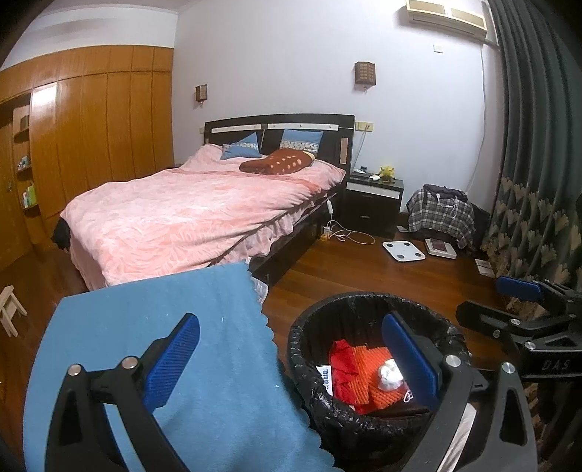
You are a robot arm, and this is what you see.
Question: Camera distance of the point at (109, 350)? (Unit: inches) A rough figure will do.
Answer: The depth is 12 inches.

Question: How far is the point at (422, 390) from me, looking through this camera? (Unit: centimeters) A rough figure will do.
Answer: About 6 centimeters.

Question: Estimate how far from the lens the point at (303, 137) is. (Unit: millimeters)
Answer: The camera is 2040 millimeters from the point at (303, 137).

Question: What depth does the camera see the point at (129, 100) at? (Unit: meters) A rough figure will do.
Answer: Estimated at 2.13 meters.

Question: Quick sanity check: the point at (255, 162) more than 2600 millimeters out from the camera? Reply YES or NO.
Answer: NO

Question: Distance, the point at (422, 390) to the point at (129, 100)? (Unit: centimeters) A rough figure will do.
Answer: Roughly 366 centimeters.

